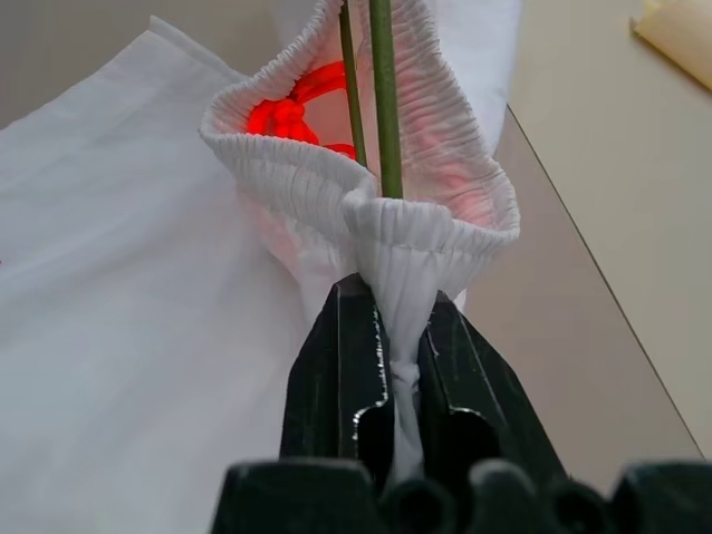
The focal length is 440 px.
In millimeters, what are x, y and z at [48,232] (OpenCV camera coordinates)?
(-150, -17, 209)

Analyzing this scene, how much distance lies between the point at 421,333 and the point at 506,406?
0.62 inches

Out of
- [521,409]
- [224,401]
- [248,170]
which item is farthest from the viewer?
[224,401]

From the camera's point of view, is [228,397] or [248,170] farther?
[228,397]

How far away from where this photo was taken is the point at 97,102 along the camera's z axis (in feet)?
0.827

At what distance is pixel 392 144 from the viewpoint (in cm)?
9.4

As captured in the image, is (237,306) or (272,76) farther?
(237,306)

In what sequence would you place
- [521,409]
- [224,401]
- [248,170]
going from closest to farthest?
[521,409] → [248,170] → [224,401]

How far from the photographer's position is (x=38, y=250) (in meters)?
0.204

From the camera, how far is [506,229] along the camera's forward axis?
107 mm

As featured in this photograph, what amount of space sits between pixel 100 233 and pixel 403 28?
0.591 feet

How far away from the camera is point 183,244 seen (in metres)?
0.227

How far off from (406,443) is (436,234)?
0.032m

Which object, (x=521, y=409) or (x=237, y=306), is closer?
(x=521, y=409)

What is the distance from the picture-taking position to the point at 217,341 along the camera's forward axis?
20.9 centimetres

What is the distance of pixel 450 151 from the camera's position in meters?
0.117

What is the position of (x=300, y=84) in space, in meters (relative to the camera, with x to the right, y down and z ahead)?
(-0.018, -0.059, 0.141)

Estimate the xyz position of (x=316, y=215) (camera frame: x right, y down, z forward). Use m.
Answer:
(-0.010, -0.013, 0.107)

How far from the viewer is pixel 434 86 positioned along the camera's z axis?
115mm

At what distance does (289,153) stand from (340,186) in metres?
0.017

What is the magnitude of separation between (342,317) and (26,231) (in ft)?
0.688

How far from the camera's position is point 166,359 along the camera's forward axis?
19.9 cm

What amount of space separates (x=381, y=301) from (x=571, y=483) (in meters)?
0.035
